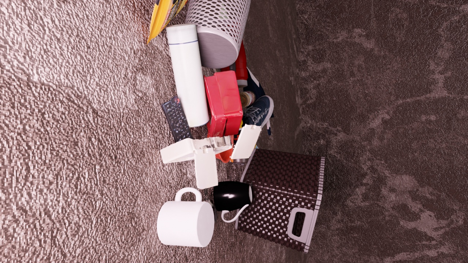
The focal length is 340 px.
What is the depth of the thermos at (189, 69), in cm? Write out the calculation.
Edges: (180, 24), (195, 127)
Physical size parallel to the image plane ≈ 23.8 cm
Size in the image = √((195 - 180)² + (127 - 24)²) = 104 px
Distance = focal length · physical size / size in the image = 340 · 23.8 / 104 = 77.8 cm
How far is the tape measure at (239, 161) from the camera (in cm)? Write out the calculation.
Edges: (229, 161), (247, 161)
Physical size parallel to the image plane ≈ 6.1 cm
Size in the image = 247 - 229 = 18 px
Distance = focal length · physical size / size in the image = 340 · 6.1 / 18 = 115.2 cm
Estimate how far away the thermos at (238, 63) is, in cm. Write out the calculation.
Edges: (242, 41), (216, 71)
Physical size parallel to the image plane ≈ 12.2 cm
Size in the image = √((242 - 216)² + (71 - 41)²) = 40 px
Distance = focal length · physical size / size in the image = 340 · 12.2 / 40 = 103.7 cm
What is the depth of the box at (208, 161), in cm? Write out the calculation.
Edges: (160, 154), (260, 131)
Physical size parallel to the image plane ≈ 21.5 cm
Size in the image = √((260 - 160)² + (154 - 131)²) = 103 px
Distance = focal length · physical size / size in the image = 340 · 21.5 / 103 = 71.0 cm
